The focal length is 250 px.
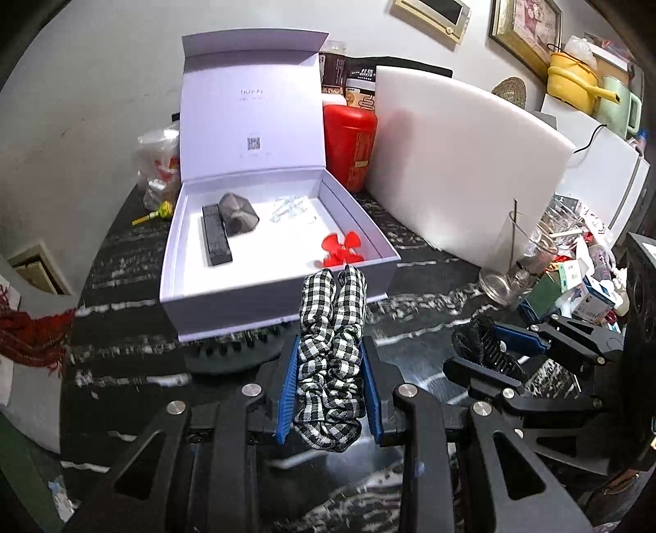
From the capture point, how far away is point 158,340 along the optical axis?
20.1 cm

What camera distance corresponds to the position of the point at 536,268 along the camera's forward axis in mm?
227

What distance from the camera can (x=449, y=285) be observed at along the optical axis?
305 millimetres

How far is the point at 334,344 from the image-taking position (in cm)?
10.8

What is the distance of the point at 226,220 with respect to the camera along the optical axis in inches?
11.72

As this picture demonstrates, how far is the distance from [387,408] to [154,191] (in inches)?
16.04

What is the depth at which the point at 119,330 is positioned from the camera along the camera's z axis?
196mm

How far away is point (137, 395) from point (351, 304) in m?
0.20

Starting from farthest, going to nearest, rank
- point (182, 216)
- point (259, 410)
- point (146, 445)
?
point (182, 216) → point (259, 410) → point (146, 445)

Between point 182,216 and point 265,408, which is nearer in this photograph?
point 265,408

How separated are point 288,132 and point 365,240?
208mm

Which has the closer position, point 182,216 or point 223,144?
point 182,216

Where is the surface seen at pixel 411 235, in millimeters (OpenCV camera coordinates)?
(132, -64, 372)

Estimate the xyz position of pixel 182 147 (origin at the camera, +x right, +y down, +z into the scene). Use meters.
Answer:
(-0.209, -0.187, 0.284)

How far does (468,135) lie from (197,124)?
0.37m

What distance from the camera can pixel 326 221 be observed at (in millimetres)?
360

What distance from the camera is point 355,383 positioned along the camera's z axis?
101 mm
